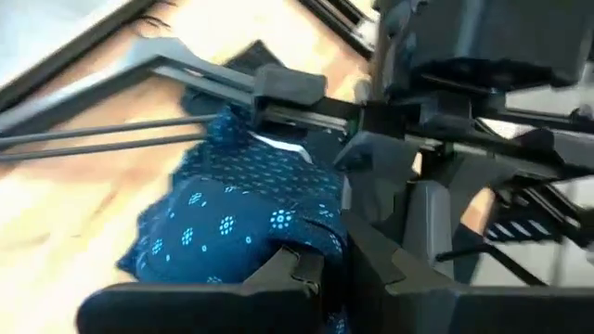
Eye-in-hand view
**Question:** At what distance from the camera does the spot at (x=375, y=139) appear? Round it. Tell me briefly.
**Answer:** 14 centimeters from the camera.

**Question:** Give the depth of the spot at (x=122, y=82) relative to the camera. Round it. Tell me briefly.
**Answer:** I'd say 41 centimeters.

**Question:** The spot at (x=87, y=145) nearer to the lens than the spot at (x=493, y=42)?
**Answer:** No

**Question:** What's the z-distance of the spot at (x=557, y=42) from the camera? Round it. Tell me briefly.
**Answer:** Looks like 10 centimeters.

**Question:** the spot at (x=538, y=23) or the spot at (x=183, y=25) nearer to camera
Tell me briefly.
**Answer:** The spot at (x=538, y=23) sits closer.

